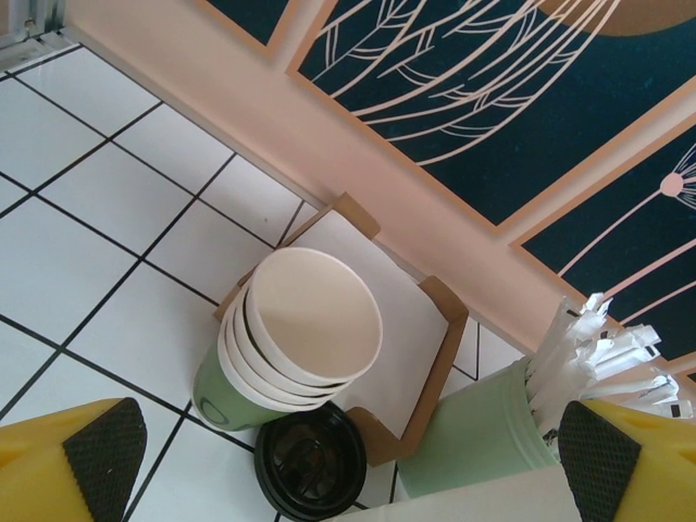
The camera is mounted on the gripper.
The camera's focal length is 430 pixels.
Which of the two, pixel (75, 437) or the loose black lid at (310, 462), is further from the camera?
loose black lid at (310, 462)
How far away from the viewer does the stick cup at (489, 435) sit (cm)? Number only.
33.3
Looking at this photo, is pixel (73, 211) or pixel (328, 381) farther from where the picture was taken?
pixel (73, 211)
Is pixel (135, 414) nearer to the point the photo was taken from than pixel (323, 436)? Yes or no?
Yes.
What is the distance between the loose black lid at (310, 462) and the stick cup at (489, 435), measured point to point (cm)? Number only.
14.3
